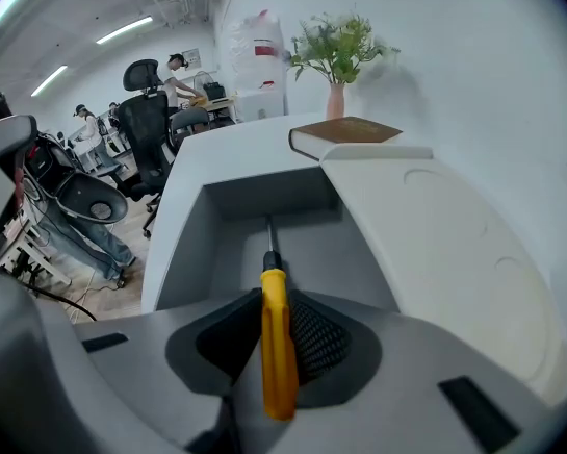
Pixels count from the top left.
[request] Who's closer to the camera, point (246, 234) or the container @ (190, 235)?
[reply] The container @ (190, 235)
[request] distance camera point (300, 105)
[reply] 30.1 inches
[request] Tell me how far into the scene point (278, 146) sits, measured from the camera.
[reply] 13.5 inches
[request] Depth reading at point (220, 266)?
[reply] 5.6 inches
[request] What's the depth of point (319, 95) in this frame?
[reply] 23.0 inches
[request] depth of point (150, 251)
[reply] 6.3 inches
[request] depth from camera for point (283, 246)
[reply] 6.0 inches
